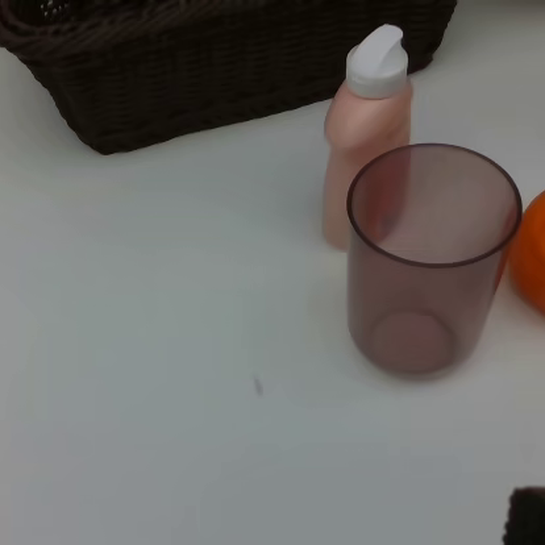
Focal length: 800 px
Operator: Would the translucent pinkish-brown cup sit on the left once the photo is rotated through 180 degrees?
Robot: yes
Operator: The translucent pinkish-brown cup should sit in the middle of the final image. Trimming is not allowed, only adding canvas: which side, left or right?
Robot: right
Operator: To drag the dark basket at x=140, y=73 away from the centre of the photo, which way should it be pulled, left or right?
Robot: left
